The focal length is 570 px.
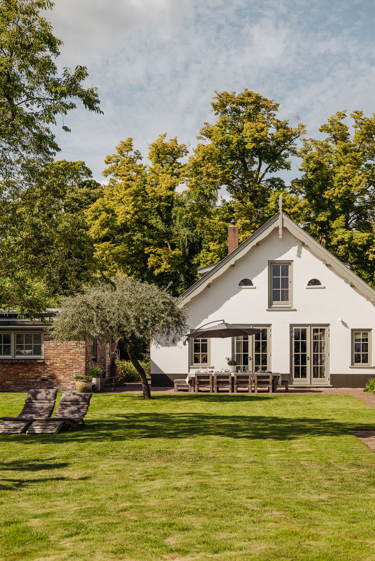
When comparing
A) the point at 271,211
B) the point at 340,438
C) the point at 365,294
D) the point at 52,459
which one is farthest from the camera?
the point at 271,211

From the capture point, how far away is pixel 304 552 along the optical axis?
5383 millimetres

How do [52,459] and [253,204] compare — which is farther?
[253,204]

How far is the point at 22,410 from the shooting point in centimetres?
1370

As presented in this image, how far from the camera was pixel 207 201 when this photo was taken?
116 ft

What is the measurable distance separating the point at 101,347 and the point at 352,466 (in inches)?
700

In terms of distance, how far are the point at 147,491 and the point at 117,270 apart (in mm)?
26912

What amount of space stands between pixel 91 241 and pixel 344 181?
22.5 meters

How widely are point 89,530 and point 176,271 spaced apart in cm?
2927

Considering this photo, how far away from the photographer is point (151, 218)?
36.2 meters

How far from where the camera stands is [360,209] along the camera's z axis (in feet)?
110

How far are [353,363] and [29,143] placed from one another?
16652 mm

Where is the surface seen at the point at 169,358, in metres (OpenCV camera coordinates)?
(-0.76, 3.33, 24.31)

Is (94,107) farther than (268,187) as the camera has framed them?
No

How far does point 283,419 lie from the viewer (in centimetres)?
1456

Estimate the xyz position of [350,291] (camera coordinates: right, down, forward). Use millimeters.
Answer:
(6955, 473, 24219)

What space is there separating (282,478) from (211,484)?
112cm

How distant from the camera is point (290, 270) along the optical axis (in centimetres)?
2462

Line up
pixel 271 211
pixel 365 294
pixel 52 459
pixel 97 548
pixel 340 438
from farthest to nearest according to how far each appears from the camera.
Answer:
pixel 271 211 > pixel 365 294 > pixel 340 438 > pixel 52 459 > pixel 97 548

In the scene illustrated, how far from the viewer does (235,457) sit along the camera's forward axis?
9.86 meters

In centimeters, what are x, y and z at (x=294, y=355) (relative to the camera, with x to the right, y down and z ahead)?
(457, 320, 2428)

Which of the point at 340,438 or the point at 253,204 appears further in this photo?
the point at 253,204

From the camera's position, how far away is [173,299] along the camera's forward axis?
60.2 ft
